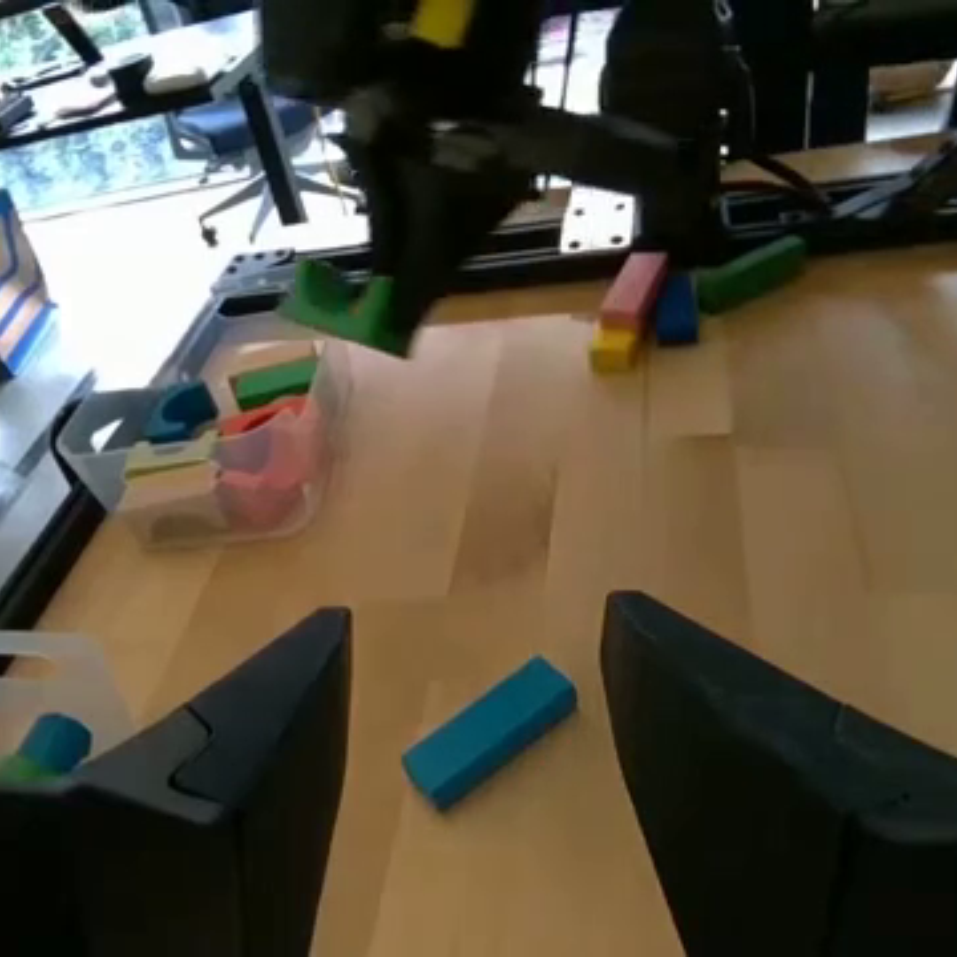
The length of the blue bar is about 3.0 inches.
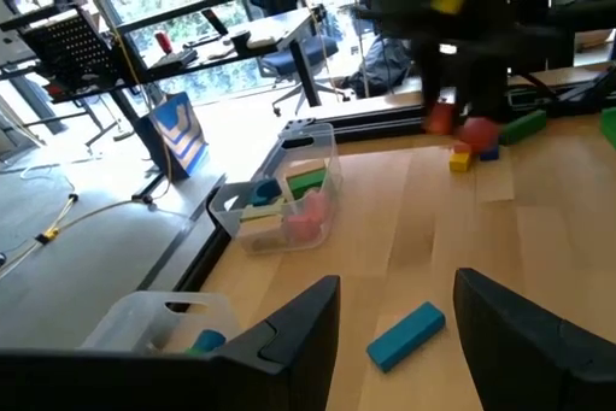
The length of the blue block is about 3.1 inches.
